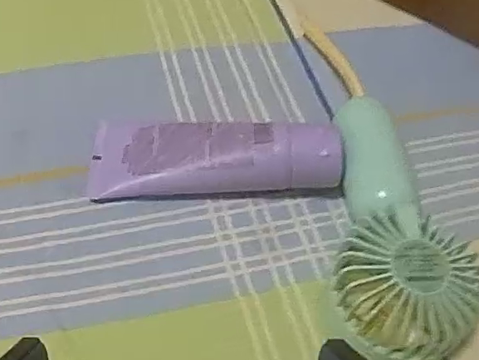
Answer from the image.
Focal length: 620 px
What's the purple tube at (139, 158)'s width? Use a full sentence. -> Measured across, the purple tube at (139, 158) comes to 3.2cm.
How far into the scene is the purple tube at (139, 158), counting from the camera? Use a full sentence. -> In this image, the depth of the purple tube at (139, 158) is roughly 27.2cm.
